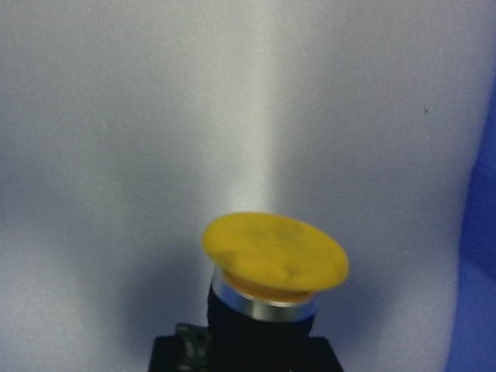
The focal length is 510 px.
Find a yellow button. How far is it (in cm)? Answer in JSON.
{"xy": [272, 256], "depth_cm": 14.1}
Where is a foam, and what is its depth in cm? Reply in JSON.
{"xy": [150, 78], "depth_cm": 16.0}
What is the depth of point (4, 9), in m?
0.153
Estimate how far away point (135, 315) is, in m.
0.186
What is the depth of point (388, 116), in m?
0.164
